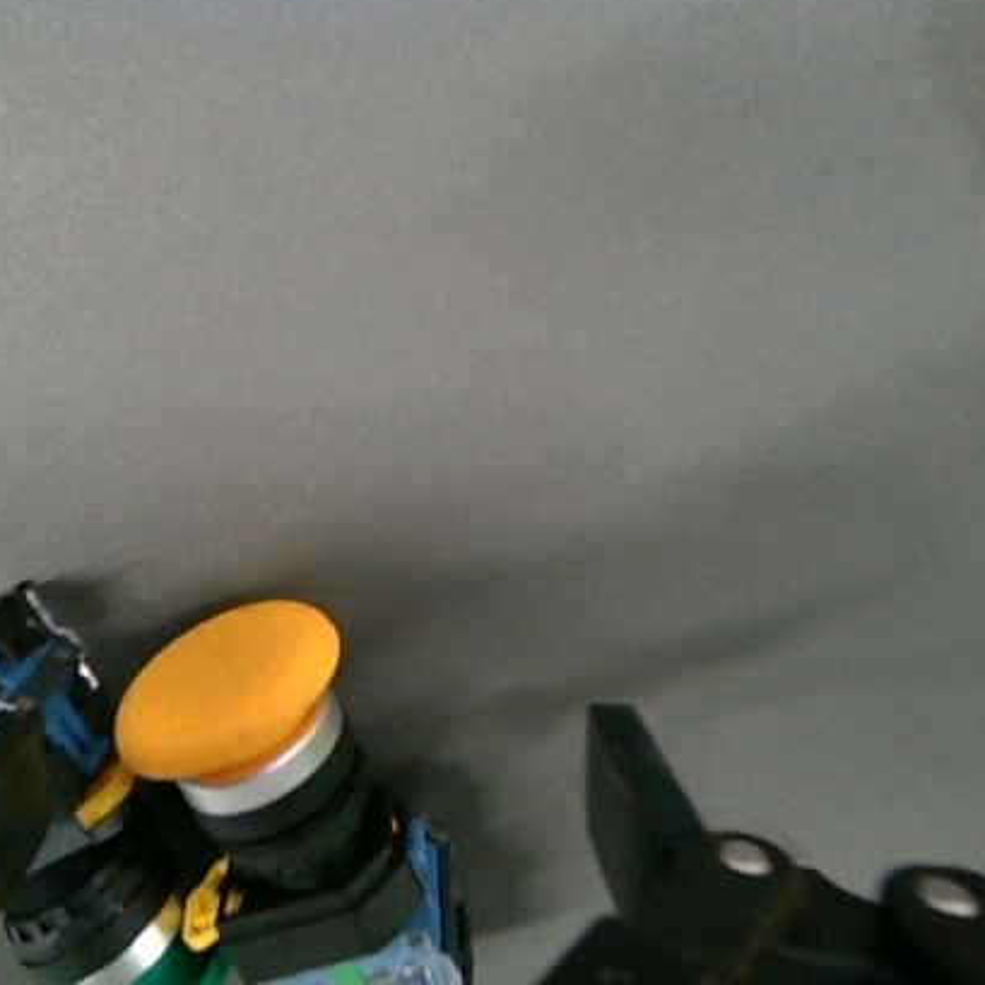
Input: The yellow-capped button — real length in centimeters? Format: JSON
Output: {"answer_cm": 4.0}
Input: What's the depth of the yellow-capped button in this frame in centimeters? Format: JSON
Output: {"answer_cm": 14.8}
